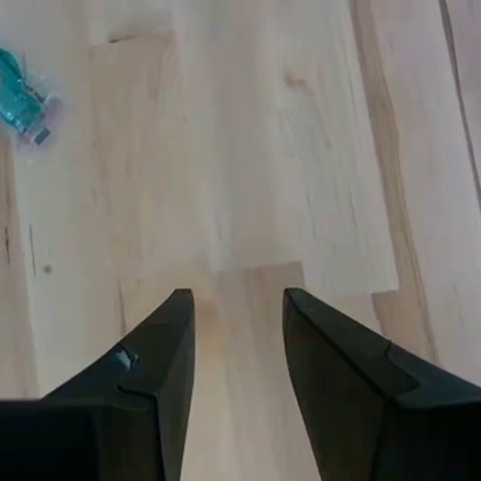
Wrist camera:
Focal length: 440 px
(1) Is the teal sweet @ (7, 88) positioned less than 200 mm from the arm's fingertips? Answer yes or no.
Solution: Yes.
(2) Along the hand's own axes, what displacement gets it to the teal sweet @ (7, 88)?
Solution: Left 108 mm / up 50 mm / forward 124 mm.
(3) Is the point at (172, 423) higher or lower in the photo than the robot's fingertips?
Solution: Lower.
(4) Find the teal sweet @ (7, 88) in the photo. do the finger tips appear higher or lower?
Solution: Lower.
